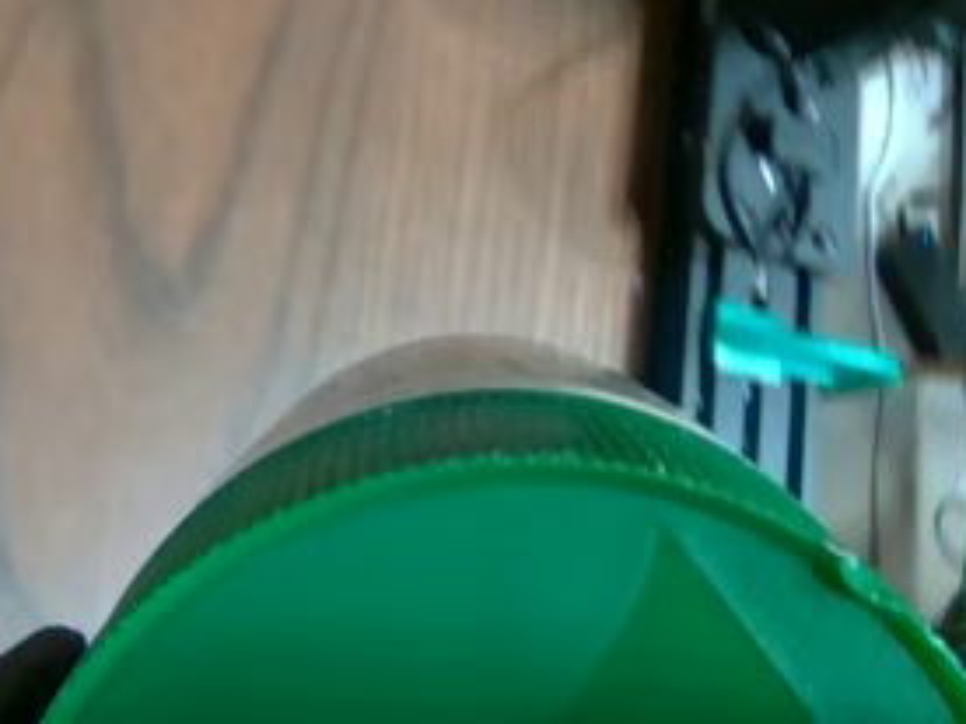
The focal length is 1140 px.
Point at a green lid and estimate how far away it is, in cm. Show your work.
Position in the image: (502, 676)
Endpoints: (91, 656), (945, 653)
Apparent size = √((945 − 91)² + (656 − 653)²) = 854 px
True size ≈ 5.5 cm
Depth = focal length × true size / apparent size = 1140 × 5.5 / 854 = 7.3 cm
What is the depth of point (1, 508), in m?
0.277
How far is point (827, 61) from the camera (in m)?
0.398
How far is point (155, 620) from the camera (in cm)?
7.1
